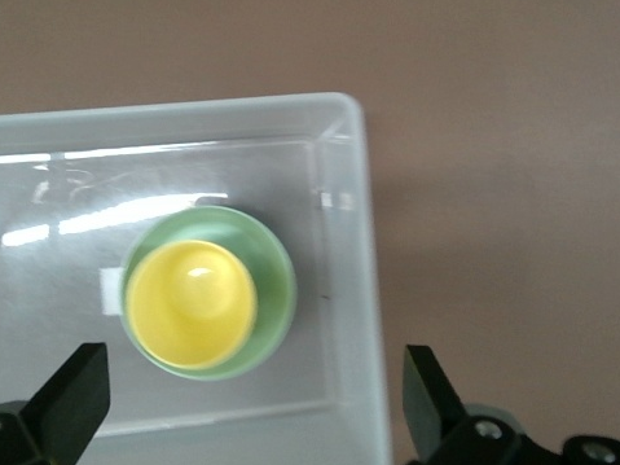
- the cup width (real): 8.0 centimeters.
- direct distance the bowl at [273, 284]–the tub at [360, 206]: 8.8 centimeters.
